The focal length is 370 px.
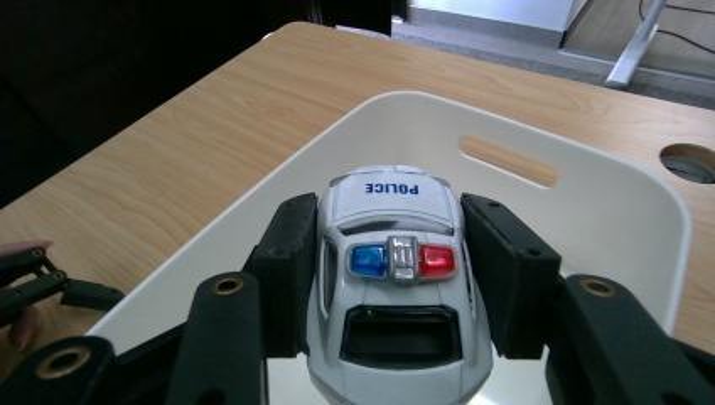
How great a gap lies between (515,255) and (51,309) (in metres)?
0.358

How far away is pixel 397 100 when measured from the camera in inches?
10.62

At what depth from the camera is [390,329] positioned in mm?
76

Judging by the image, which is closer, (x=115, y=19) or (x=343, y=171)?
(x=343, y=171)

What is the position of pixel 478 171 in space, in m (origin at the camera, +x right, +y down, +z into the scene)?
(0.090, -0.023, 0.273)

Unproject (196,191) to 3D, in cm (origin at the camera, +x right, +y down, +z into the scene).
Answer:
(-15.9, -1.0, 36.2)

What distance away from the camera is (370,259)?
79 mm

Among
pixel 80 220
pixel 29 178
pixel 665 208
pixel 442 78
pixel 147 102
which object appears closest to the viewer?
pixel 665 208

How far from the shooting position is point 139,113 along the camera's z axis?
1.182 metres

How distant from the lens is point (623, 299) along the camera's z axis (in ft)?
0.209

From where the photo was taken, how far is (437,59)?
18.43 inches

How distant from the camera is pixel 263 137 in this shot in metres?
0.406

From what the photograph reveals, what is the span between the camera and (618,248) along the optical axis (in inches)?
8.71

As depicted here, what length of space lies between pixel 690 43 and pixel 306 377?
6.483 feet

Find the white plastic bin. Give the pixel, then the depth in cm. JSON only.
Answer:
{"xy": [641, 210], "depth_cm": 20.0}

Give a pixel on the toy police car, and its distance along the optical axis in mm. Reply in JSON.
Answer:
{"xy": [397, 279], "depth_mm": 76}

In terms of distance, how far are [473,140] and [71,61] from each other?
3.719 ft

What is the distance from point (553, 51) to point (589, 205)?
1.634 meters

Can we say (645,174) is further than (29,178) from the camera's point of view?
No
